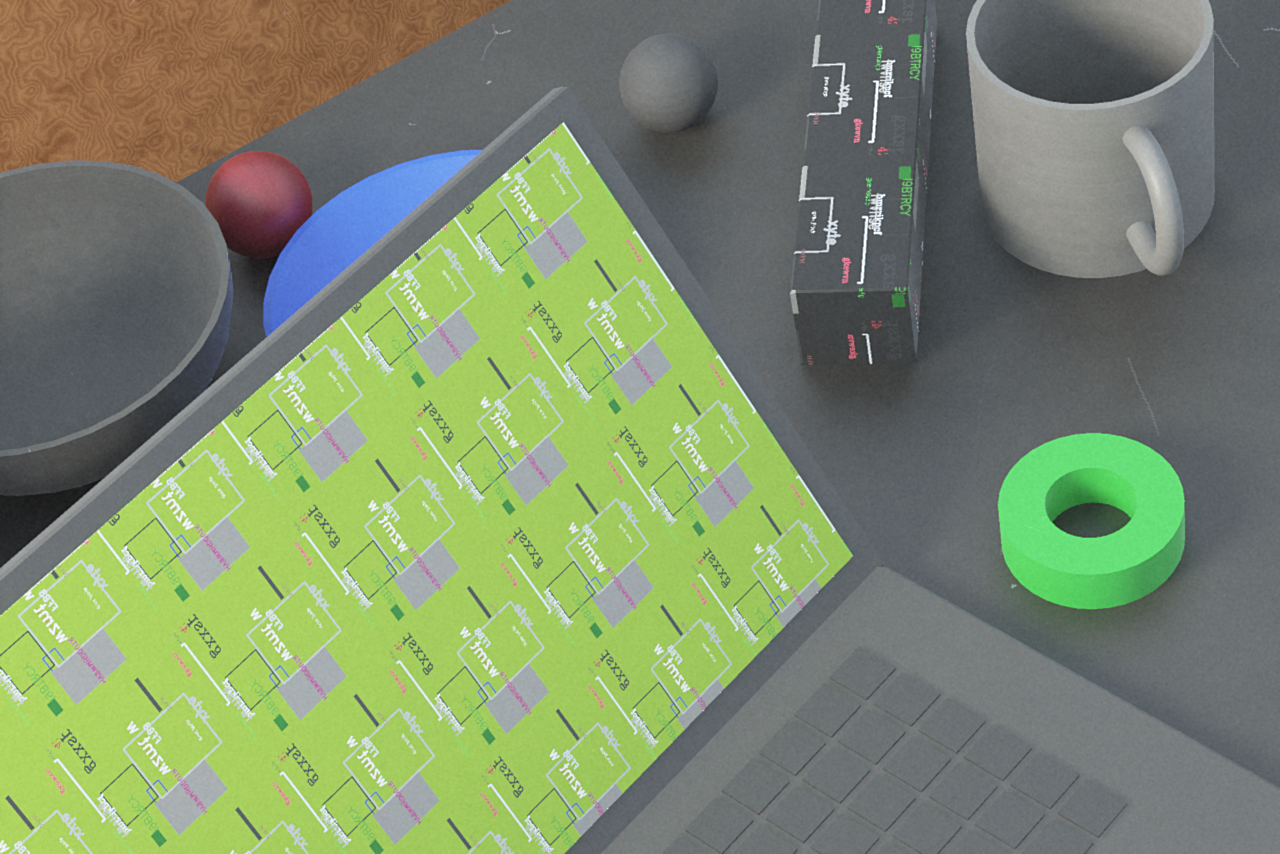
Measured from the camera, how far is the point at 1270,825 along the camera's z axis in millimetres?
984

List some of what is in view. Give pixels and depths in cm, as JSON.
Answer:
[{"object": "ball", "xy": [668, 83], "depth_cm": 122.9}]

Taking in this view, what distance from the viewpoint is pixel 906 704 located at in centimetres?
103.5

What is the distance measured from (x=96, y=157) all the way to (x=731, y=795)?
0.724 meters

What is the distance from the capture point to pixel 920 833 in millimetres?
1000

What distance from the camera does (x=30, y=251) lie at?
1226mm

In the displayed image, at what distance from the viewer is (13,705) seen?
0.906 m

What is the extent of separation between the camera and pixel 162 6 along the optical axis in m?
1.584

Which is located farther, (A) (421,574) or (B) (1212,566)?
(B) (1212,566)

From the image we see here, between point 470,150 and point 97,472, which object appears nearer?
point 97,472

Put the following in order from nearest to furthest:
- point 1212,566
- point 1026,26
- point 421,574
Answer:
point 421,574 → point 1212,566 → point 1026,26

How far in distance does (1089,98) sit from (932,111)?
0.213 ft

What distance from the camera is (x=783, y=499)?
105.6 centimetres

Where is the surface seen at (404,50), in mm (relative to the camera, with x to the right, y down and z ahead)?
(-129, -207, 1695)

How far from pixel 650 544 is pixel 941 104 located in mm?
302

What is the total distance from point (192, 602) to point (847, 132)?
1.205 ft

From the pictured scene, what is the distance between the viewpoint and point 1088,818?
99.4cm

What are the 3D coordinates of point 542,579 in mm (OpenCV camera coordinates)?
(-32, 50, 1004)
